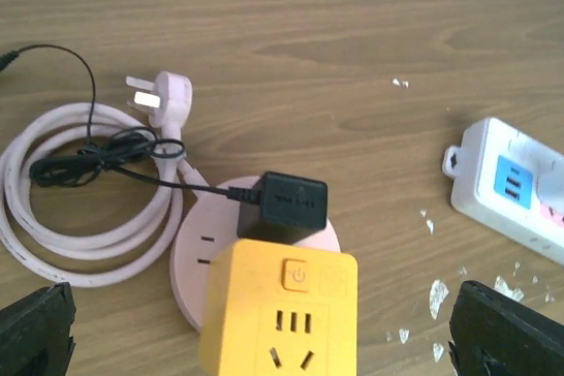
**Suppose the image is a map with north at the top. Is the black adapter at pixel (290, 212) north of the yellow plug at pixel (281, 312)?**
Yes

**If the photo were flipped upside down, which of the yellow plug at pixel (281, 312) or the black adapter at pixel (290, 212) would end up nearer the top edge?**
The yellow plug

